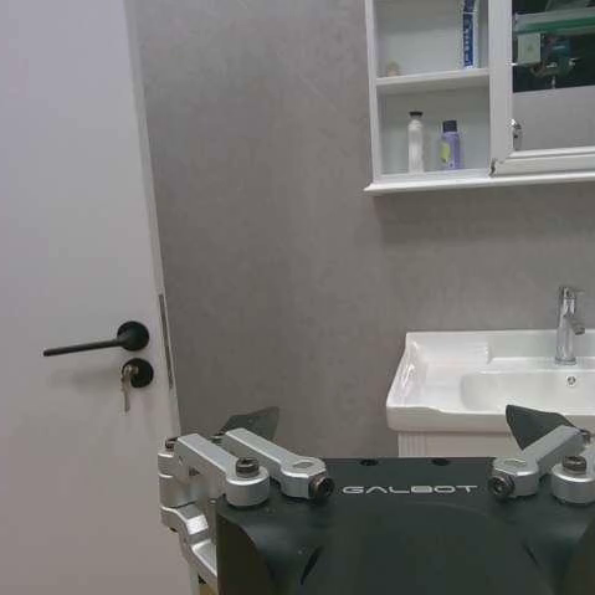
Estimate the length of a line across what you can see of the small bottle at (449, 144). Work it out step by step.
True span: about 11.5 cm
Edge pixels: (447, 120), (452, 169)
Apparent span = sqrt((452 - 447)^2 + (169 - 120)^2) = 49 px
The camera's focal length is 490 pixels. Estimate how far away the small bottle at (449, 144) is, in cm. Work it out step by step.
Distance from the camera = focal length * true span / apparent span = 490 * 11.5 / 49 = 115.0 cm
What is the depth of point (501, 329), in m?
1.251
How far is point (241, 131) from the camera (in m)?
1.273
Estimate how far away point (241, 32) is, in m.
1.231
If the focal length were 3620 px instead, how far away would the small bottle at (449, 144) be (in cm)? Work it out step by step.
Distance from the camera = focal length * true span / apparent span = 3620 * 11.5 / 49 = 849.6 cm
